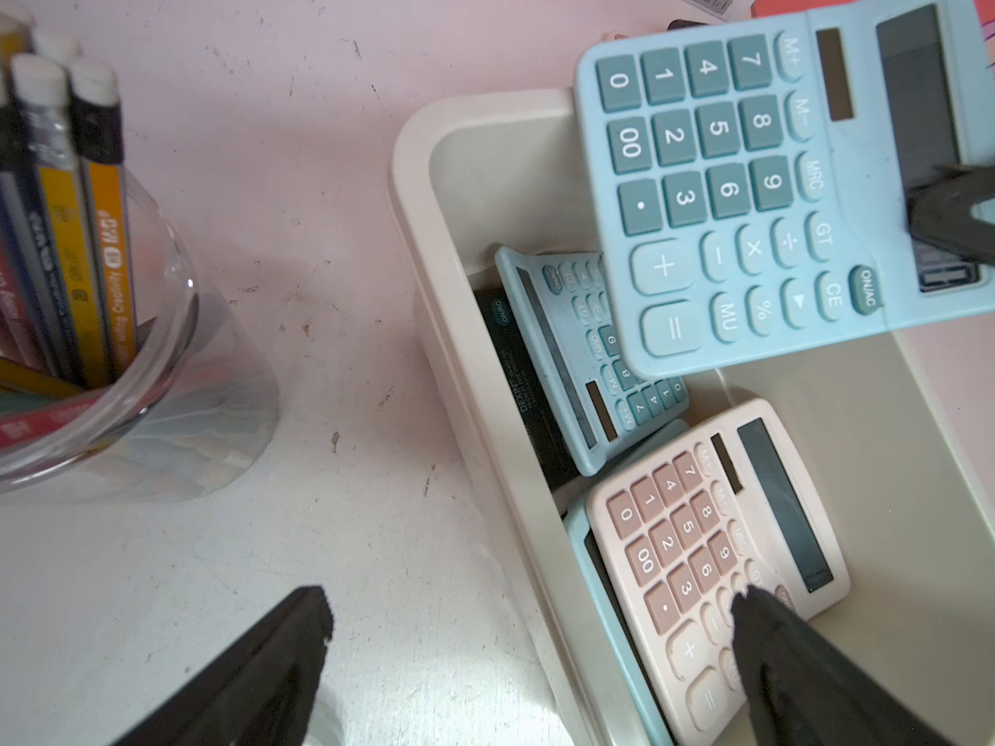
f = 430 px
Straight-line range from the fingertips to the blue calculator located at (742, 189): 158 mm.
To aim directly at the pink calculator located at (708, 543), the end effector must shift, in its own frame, down.
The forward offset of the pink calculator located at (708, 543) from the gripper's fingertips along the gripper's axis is 101 mm.
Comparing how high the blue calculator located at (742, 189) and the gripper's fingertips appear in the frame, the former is higher.
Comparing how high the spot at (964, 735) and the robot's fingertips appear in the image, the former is lower.
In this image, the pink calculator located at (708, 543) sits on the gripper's right.
